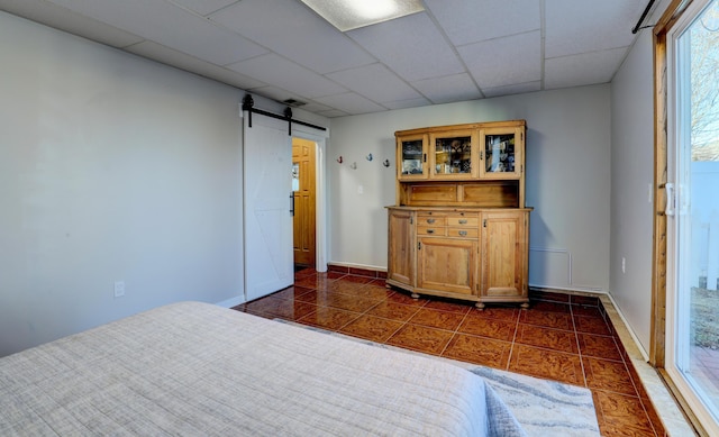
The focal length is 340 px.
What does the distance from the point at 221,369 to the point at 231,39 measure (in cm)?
229

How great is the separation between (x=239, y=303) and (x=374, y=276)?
1.88m

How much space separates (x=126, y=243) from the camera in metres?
2.70

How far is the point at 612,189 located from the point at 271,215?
3.60 metres

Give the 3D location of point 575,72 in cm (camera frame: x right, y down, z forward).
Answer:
(199, -135, 315)

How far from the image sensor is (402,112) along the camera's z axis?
14.9 ft

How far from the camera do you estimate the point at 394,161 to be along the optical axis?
4617 mm

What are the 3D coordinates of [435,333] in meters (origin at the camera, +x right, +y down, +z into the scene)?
(0.64, 0.97, 2.90)

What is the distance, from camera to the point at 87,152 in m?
2.47

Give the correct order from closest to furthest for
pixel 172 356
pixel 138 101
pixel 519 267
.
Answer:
pixel 172 356, pixel 138 101, pixel 519 267

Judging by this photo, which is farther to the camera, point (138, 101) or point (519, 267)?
point (519, 267)

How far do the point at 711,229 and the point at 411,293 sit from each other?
269 centimetres

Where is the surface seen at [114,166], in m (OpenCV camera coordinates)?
(-1.88, -0.40, 2.62)

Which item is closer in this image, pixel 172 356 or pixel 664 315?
pixel 172 356

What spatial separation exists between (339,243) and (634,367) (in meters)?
3.66

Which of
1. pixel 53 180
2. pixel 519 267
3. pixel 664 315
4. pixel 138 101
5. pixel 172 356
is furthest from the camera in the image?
pixel 519 267

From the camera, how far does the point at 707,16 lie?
1525 millimetres

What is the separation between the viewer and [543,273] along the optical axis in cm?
379

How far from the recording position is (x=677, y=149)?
1.80 m

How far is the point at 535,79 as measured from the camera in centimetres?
333

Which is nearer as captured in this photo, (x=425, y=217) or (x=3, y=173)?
(x=3, y=173)

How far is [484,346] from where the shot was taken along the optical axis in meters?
2.64

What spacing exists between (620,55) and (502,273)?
2.11m
